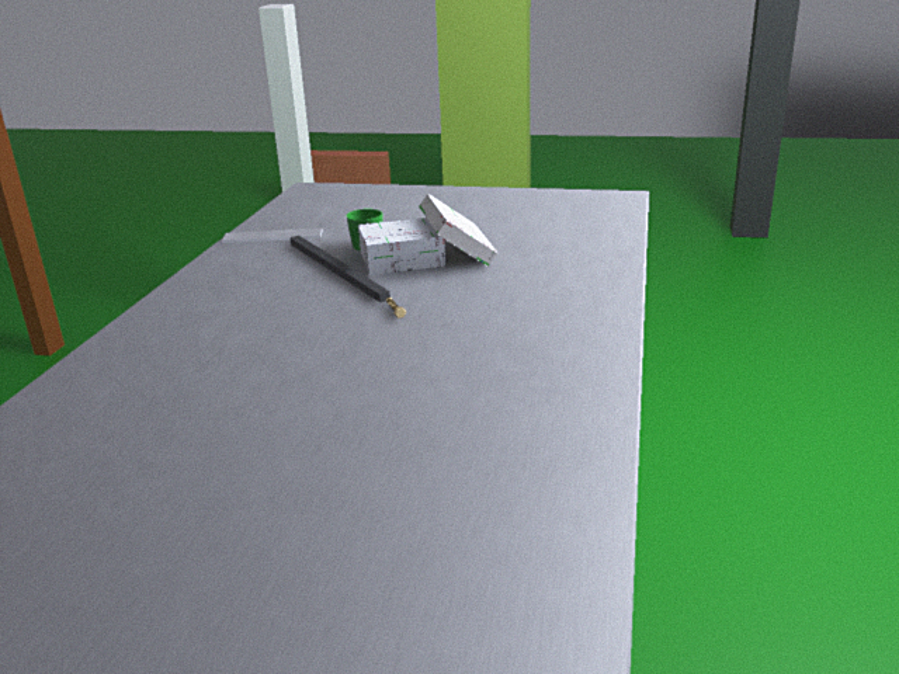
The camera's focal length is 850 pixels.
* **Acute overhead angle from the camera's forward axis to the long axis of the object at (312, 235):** 88 deg
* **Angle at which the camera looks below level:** 26 deg
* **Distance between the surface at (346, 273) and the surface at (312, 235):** 18.8 centimetres
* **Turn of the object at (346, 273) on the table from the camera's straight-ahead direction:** 33 deg
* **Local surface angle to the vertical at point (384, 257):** 0 deg
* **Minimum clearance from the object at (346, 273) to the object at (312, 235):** 1.6 centimetres
